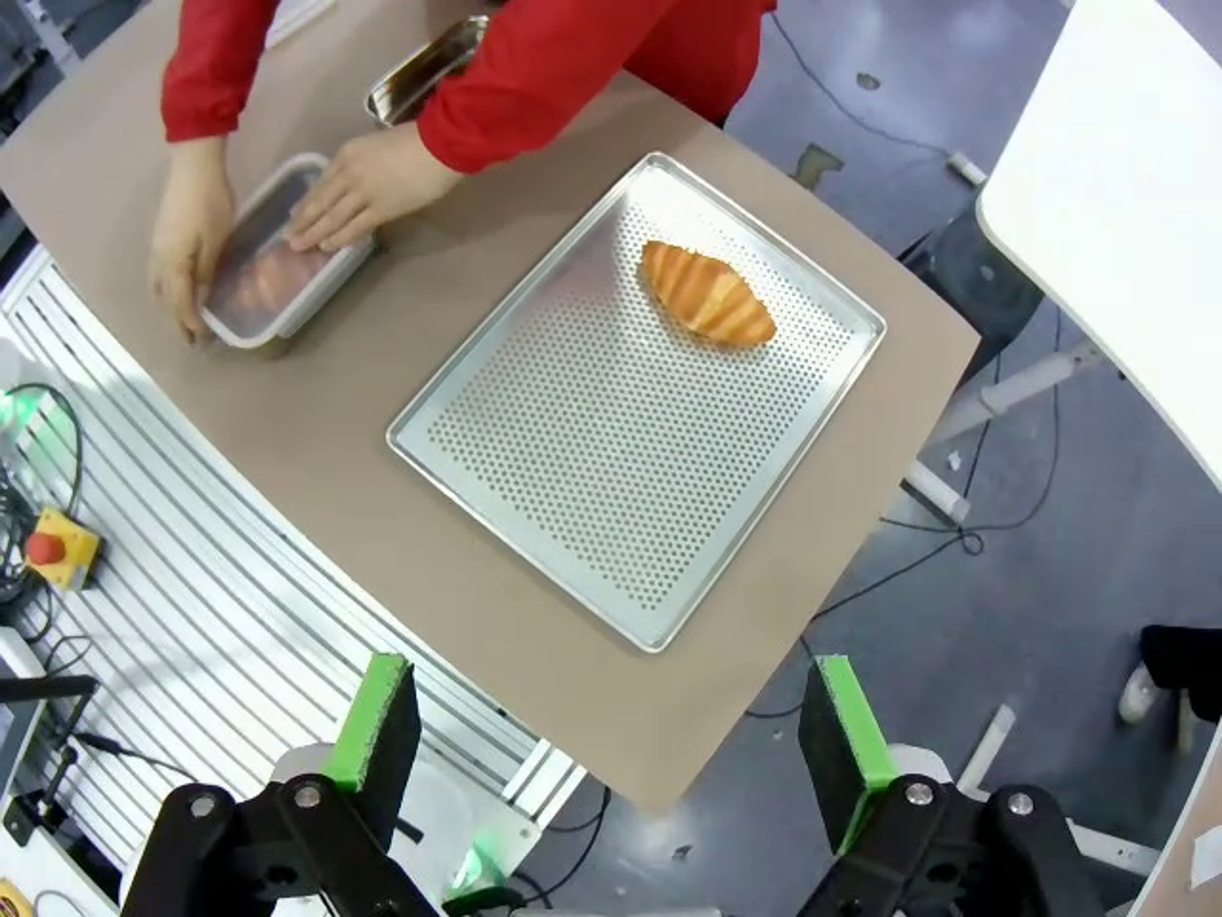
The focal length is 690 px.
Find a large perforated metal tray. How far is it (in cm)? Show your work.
Pixel: (621, 447)
Edge pixels: (516, 287), (775, 495)
Size in pixels = √((775 − 516)² + (495 − 287)²) = 332 px
True size ≈ 31.0 cm
Depth = focal length × true size ÷ size in pixels = 690 × 31.0 ÷ 332 = 64.4 cm
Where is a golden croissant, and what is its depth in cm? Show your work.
Pixel: (701, 291)
Edge pixels: (651, 241), (755, 345)
Size in pixels = √((755 − 651)² + (345 − 241)²) = 147 px
True size ≈ 13.9 cm
Depth = focal length × true size ÷ size in pixels = 690 × 13.9 ÷ 147 = 65.2 cm
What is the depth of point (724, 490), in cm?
61.8
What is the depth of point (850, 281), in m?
0.680
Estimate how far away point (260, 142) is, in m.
0.646
